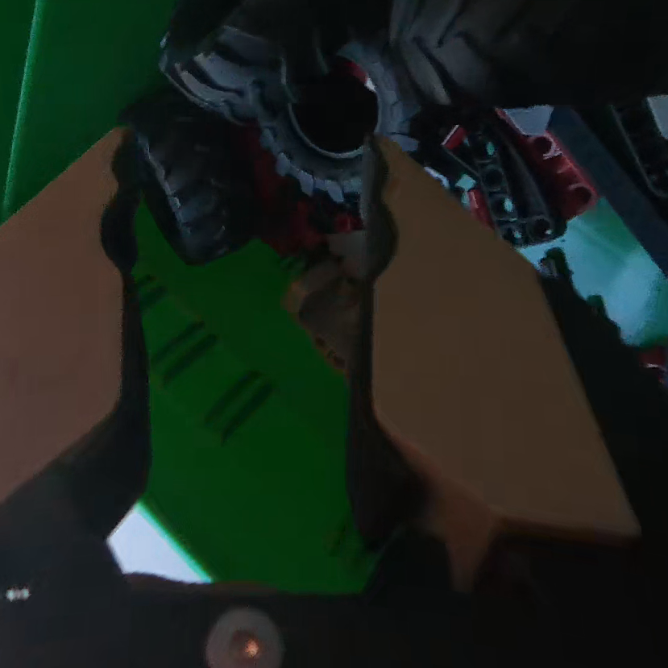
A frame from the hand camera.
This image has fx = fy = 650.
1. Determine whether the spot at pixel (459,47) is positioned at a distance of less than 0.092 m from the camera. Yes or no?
no
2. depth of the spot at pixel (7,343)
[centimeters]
It's roughly 7.9 cm from the lens.
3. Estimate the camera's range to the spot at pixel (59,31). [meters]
Somewhere near 0.149 m.
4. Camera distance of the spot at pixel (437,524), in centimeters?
Estimated at 7.4 cm.
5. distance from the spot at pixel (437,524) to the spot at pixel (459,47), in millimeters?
Around 86 mm.
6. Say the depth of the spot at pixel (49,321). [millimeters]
That's 82 mm.
